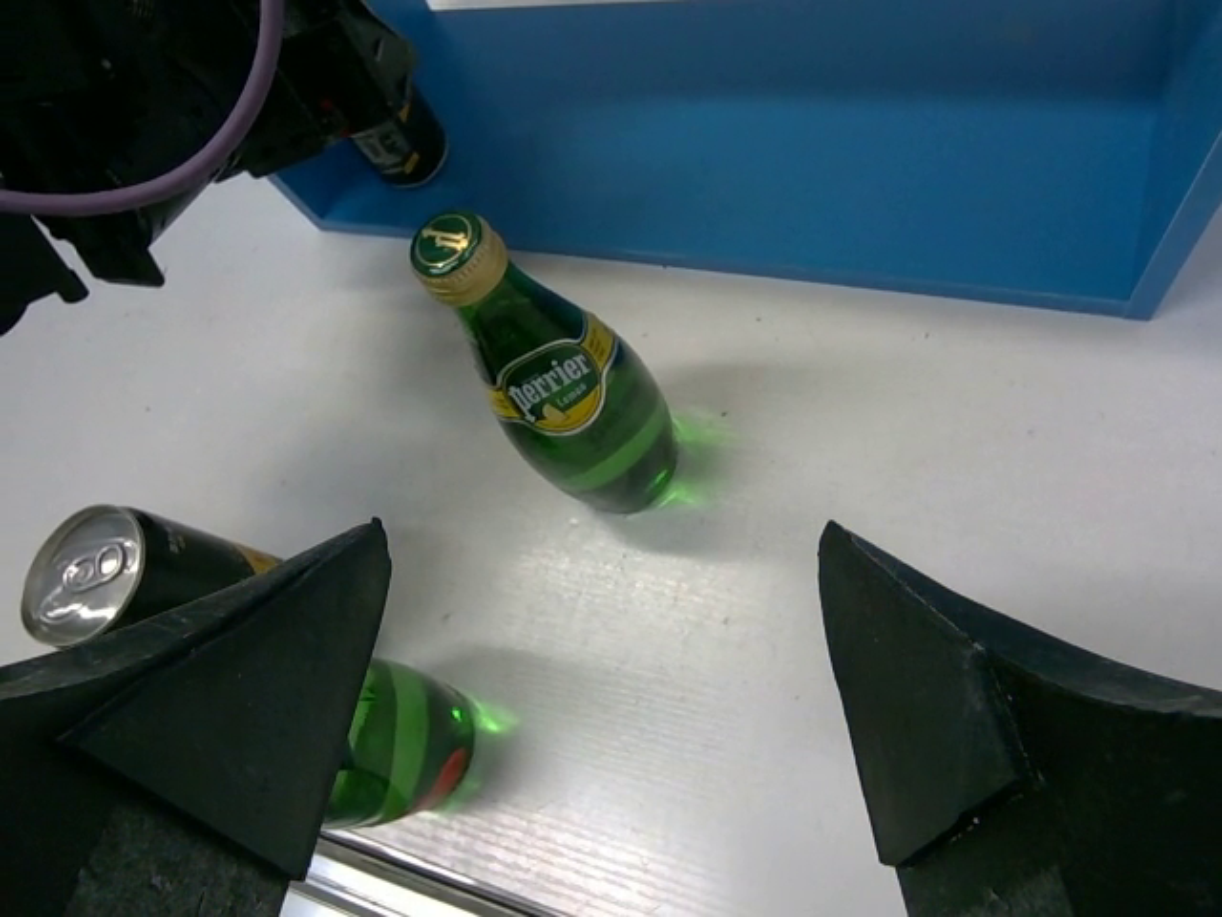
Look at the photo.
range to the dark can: 27.3 cm
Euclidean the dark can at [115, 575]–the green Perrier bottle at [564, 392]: 17.8 cm
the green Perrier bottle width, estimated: 5.5 cm
